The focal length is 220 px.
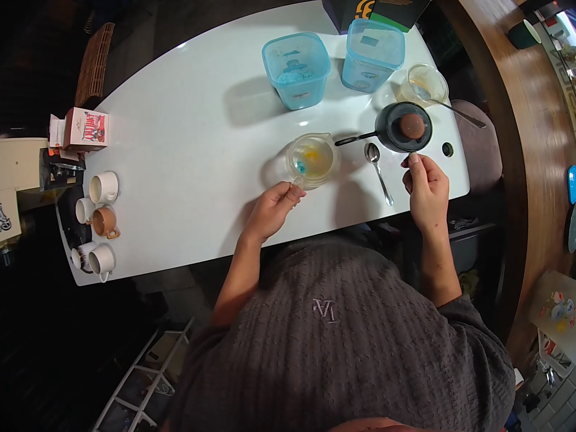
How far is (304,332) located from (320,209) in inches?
11.37

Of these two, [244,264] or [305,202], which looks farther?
[305,202]

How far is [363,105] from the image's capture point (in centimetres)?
41.7

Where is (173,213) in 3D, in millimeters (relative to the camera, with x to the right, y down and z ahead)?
(-290, -8, 505)

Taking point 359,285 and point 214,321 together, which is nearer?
point 359,285

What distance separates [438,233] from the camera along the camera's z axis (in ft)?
0.86

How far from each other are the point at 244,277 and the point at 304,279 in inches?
4.89

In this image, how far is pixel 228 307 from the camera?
1.209ft

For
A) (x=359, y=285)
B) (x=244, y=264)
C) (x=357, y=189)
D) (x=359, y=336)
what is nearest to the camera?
(x=359, y=336)

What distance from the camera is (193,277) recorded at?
1601 mm

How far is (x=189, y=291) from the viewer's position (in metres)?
1.64

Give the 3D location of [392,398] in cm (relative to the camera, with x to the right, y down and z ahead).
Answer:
(8.0, 14.6, 11.7)

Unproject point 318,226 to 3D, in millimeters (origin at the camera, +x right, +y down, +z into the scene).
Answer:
(64, 22, 458)

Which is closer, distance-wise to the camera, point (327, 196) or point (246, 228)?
point (246, 228)

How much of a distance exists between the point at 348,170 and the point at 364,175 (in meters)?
0.04

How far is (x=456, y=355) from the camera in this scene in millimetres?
134

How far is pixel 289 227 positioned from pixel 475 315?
39.2 centimetres

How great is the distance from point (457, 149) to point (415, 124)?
29.8 cm

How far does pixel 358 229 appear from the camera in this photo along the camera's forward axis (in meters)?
0.59

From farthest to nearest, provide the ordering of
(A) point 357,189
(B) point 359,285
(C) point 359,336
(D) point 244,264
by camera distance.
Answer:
(A) point 357,189 → (D) point 244,264 → (B) point 359,285 → (C) point 359,336

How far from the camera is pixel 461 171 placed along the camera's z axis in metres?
0.41

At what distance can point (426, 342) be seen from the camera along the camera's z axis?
0.16m

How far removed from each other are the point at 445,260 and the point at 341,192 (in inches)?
9.74
